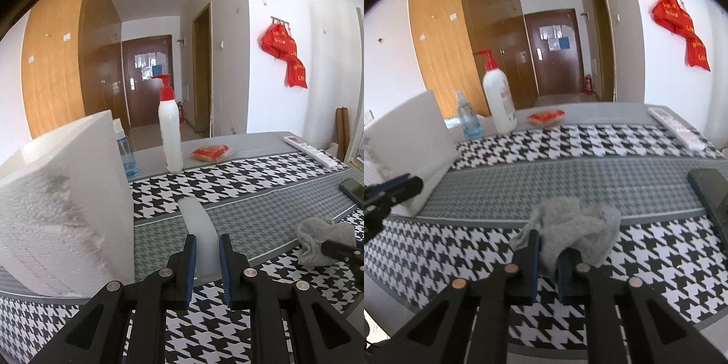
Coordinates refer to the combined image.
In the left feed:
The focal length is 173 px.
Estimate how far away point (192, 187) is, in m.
0.295
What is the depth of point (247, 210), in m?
0.249
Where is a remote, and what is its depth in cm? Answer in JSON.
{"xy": [309, 151], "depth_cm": 39.1}
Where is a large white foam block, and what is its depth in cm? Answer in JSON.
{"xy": [65, 202], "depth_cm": 7.3}
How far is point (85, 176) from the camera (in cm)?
9.9
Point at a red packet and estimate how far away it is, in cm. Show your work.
Location: (210, 152)
Edge pixels: (191, 155), (226, 152)
Apparent span = √((226 − 191)² + (155 − 152)²) = 35 px
Actual span ≈ 7.5 cm
Distance = focal length × actual span ÷ apparent span = 173 × 7.5 ÷ 35 = 37.1 cm
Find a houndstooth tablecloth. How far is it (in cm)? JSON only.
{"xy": [261, 174], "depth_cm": 32.7}
